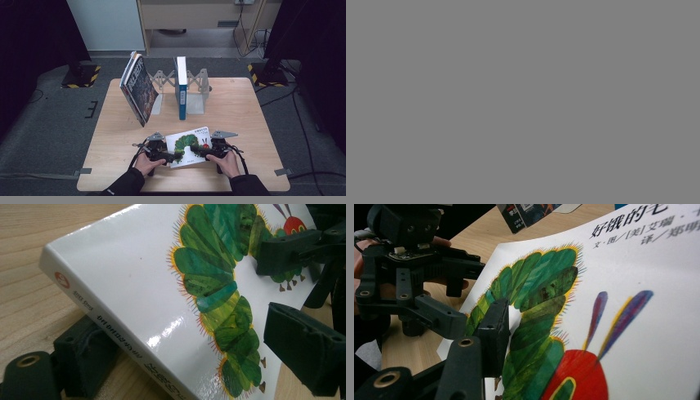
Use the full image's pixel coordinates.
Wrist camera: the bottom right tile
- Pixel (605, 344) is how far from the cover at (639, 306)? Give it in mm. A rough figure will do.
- roughly 19 millimeters
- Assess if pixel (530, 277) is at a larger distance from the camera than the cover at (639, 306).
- yes
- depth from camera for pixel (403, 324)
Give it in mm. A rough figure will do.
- roughly 228 millimeters
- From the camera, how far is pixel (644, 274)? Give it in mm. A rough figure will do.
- roughly 69 millimeters
